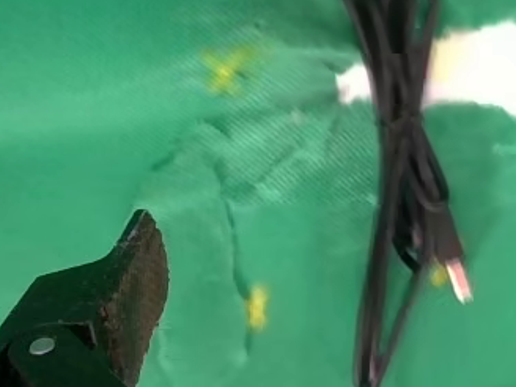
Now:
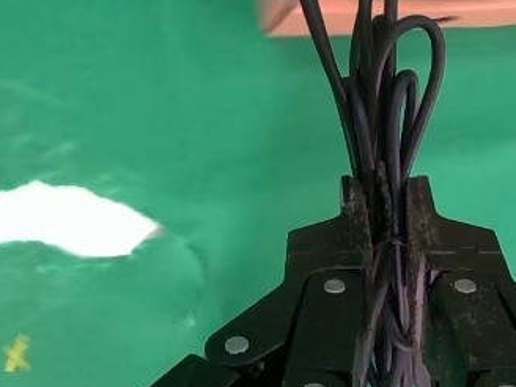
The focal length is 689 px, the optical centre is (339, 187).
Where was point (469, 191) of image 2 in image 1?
out of view
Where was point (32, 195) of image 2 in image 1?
[502, 40]
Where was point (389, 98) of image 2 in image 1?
moved
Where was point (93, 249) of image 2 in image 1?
out of view
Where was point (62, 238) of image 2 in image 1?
out of view
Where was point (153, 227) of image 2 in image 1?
out of view
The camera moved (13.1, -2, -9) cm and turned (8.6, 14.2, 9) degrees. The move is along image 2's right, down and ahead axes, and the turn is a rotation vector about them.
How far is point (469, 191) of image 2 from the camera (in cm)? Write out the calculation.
Match in image 1: out of view, so can't triangulate
Depth ≈ 38.5 cm
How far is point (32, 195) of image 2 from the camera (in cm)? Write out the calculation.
Match in image 1: (502, 40)
Lens distortion: small
With the camera's turn undone = (502, 40) rotated by (-8.6, -14.2, -9) degrees = (311, 138)
Parallax in x = 311 − 32 = 279 px
Pixels from centre = 311 − 339 = -28 px
Depth = (focal length × move right − pixels from centre × move ahead) / parallax = (689 × 13.1 − (-28) × (-9)) / 279 = (9025.9 − 252) / 279 = 8773.9 / 279 = 31.4 cm
